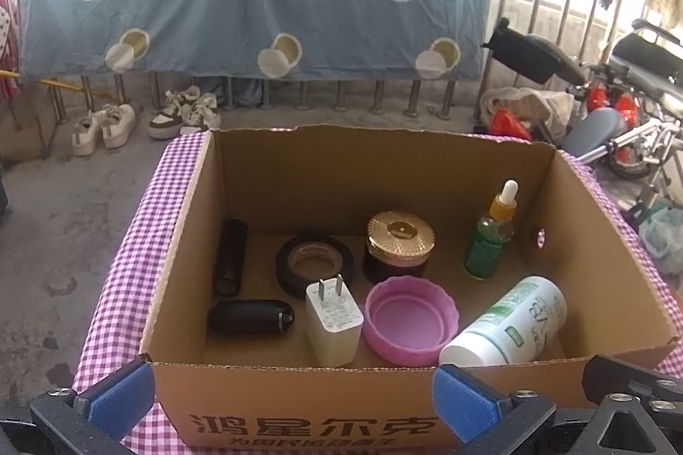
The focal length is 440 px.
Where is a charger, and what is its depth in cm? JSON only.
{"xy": [332, 312], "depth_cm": 27.0}
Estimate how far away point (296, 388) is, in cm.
18.7
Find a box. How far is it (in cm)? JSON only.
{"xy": [245, 393], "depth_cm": 19.1}
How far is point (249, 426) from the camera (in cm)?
22.2
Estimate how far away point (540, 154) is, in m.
0.317
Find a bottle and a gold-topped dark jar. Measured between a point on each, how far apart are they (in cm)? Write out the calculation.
Bottle: pixel (493, 234), depth ≈ 31.8 cm
Gold-topped dark jar: pixel (400, 239), depth ≈ 32.4 cm
Gap across the image ≈ 7.7 cm
Depth gap = 32.4 - 31.8 = 0.6 cm
Straight-line distance = √(gap across the image² + depth gap²) = √(7.7² + 0.6²) = 7.7 cm
